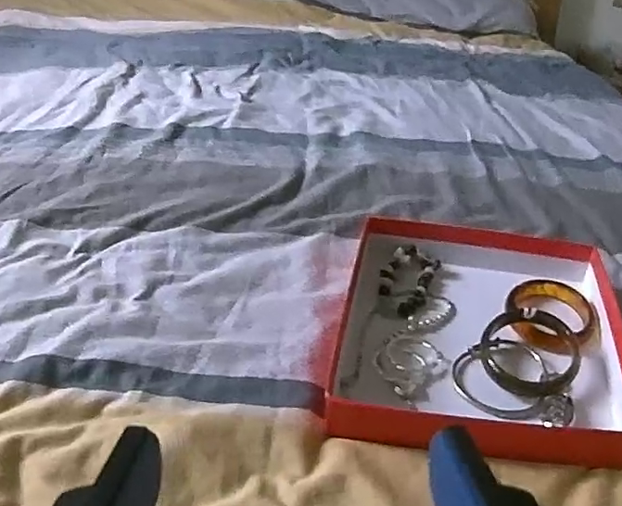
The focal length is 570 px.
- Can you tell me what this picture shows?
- An open red-edged box holding bracelets and other jewellery sits on a bed with a striped cover, with two gripper fingers visible at the bottom.
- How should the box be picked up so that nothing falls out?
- Lift it slowly by its sides and keep it level, since it is open and full of loose items.
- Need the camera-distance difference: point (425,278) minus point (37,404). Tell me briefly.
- Just about 134 millimeters.
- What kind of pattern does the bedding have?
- The bedding has wide stripes in blue-grey, grey, pale white and tan.
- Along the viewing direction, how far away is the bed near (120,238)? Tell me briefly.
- Estimated at 501 millimeters.
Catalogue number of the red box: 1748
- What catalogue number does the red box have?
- The red box has catalogue number 1748.
